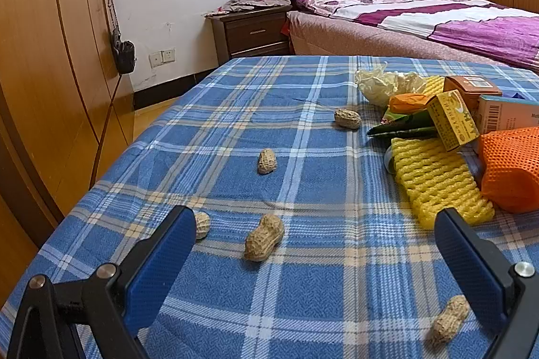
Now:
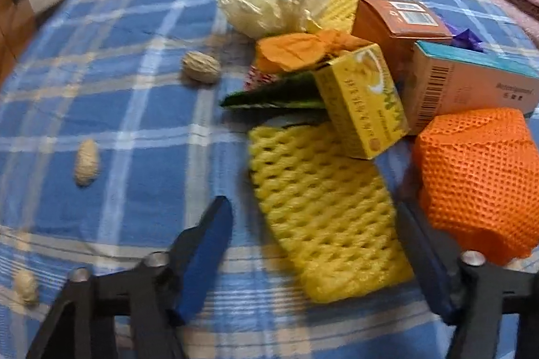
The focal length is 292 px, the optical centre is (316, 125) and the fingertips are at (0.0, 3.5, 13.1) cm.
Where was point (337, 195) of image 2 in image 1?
[440, 171]
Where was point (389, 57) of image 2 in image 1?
[465, 105]
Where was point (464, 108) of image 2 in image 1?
[511, 129]
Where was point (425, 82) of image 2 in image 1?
[487, 116]
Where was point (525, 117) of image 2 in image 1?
out of view
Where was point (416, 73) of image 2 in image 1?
[481, 113]
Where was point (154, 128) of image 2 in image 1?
[318, 147]
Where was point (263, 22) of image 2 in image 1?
[388, 92]
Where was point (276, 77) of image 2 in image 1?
[403, 114]
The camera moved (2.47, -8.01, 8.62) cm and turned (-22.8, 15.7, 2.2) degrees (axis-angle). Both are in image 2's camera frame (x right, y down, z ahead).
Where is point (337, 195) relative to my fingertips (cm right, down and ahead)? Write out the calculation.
In image 1: (440, 171)
Lens distortion: small
Without the rotation = (440, 171) rotated by (22.8, -15.7, -2.2) degrees = (353, 50)
Parallax in y = 50 − 195 = -145 px
Pixels from centre = 50 − 125 = -75 px
Depth = (focal length × move down − pixels from centre × move ahead) / parallax = (292 × (-8.01) − (-75) × 8.62) / (-145) = (-2338.92 − (-646.5)) / (-145) = -1692.42 / (-145) = 11.7 cm
Right of the camera = (x − centre x) × depth / focal length = (337 − 316) × 11.7 / 292 = 0.8 cm
Down from the camera = (y − centre y) × depth / focal length = (195 − 125) × 11.7 / 292 = 2.8 cm
From the fingertips = (right, down, depth) − fingertips = (0.8, 2.8, 11.7) − (0.0, 3.5, 13.1) = (0.8, -0.7, -1.4) cm
Would closing now pinch that exact spot? yes
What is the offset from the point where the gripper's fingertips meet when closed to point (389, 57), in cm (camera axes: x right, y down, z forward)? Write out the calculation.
In image 1: (465, 105)
Lens distortion: large, but it mostly cancels out here
Without the rotation = (465, 105) rotated by (22.8, -15.7, -2.2) degrees = (381, -19)
Parallax in y = -19 − 57 = -76 px
Pixels from centre = -19 − 125 = -144 px
Depth = (focal length × move down − pixels from centre × move ahead) / parallax = (292 × (-8.01) − (-144) × 8.62) / (-76) = (-2338.92 − (-1241.28)) / (-76) = -1097.64 / (-76) = 14.4 cm
Right of the camera ≈ 3.8 cm
Down from the camera ≈ -3.5 cm
From the fingertips = (right, down, depth) − fingertips = (3.8, -3.5, 14.4) − (0.0, 3.5, 13.1) = (3.8, -7.0, 1.3) cm
Would closing now pinch that exact spot? no
